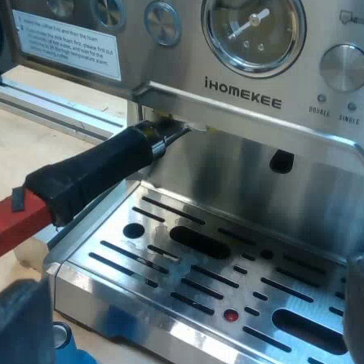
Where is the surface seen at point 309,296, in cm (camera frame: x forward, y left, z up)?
(38.1, -9.8, -8.8)

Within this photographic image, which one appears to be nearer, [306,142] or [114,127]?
[306,142]

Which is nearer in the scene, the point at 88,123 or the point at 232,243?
the point at 232,243

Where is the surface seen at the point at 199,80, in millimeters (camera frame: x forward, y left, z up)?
(242, -8, 49)

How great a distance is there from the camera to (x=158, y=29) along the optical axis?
0.238 m

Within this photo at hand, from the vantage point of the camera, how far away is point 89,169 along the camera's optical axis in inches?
10.82

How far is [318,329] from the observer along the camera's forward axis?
36.2cm

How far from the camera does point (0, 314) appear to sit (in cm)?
8.5

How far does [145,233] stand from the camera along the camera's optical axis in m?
0.431

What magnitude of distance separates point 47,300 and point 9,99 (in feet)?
2.025

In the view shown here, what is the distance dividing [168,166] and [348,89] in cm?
26.1

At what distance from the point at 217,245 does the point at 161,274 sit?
58mm

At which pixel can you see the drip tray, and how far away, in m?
[188,270], 0.400 m

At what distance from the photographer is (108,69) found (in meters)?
0.268

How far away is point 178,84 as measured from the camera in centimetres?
24.9

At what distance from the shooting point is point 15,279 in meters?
0.469

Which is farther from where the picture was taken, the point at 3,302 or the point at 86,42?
the point at 86,42

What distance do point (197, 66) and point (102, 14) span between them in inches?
2.19
